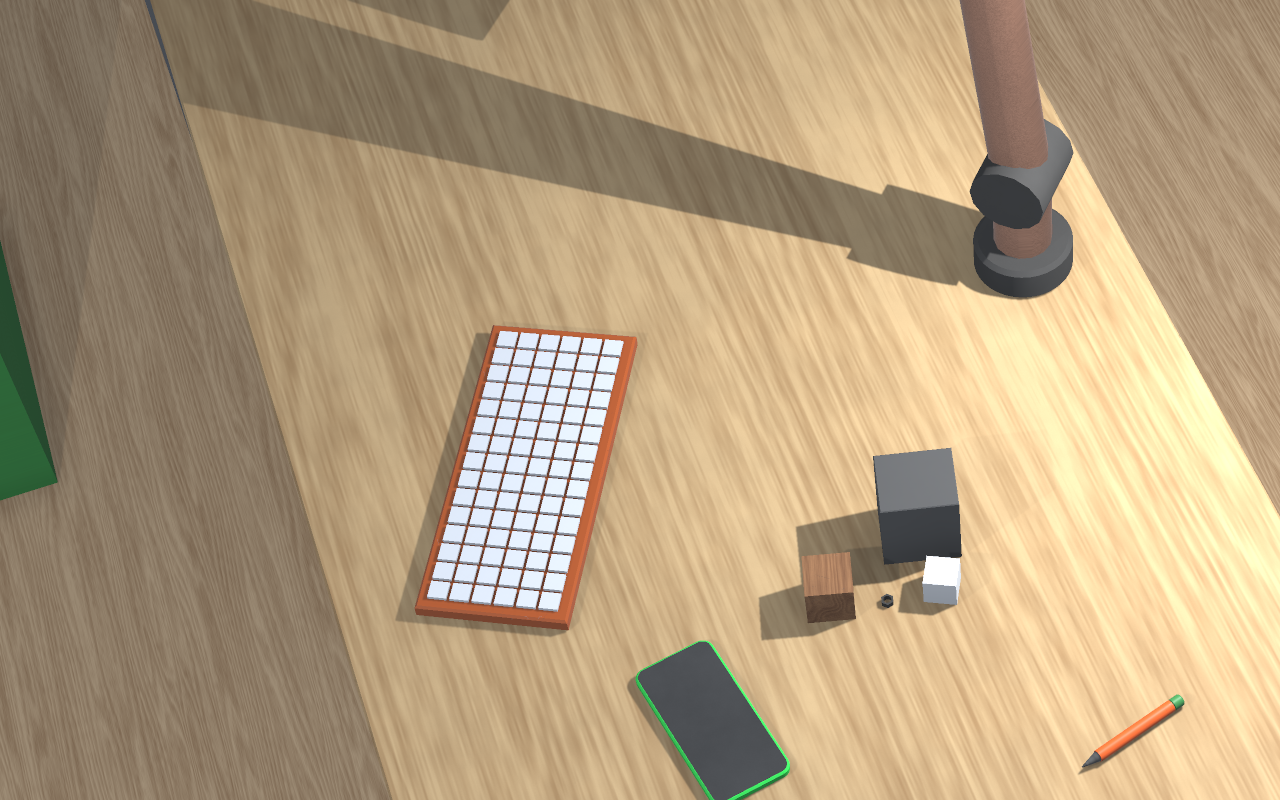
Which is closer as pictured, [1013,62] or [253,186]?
[1013,62]

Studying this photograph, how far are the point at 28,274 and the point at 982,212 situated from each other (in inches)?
57.48

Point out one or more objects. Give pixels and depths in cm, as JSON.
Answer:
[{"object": "keyboard", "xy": [528, 478], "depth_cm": 259.4}]

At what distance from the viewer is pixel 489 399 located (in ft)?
8.706

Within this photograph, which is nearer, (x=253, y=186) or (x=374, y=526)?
(x=374, y=526)

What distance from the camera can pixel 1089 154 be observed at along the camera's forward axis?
3.582 metres

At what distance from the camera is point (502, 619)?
99.19 inches

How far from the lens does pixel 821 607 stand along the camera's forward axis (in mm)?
2476

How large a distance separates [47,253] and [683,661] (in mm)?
1461

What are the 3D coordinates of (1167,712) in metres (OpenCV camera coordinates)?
(0.413, 0.245, 2.397)

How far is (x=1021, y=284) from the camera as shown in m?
2.655

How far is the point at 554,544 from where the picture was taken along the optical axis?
254.9cm

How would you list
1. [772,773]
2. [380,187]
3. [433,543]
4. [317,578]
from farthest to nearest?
1. [317,578]
2. [380,187]
3. [433,543]
4. [772,773]

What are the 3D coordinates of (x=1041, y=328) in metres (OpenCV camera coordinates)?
(0.348, -0.062, 2.651)

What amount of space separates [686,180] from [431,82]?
0.284 meters

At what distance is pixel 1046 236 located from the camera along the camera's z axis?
2.646 metres

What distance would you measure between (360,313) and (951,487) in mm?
593

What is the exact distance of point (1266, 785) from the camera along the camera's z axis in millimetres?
2357
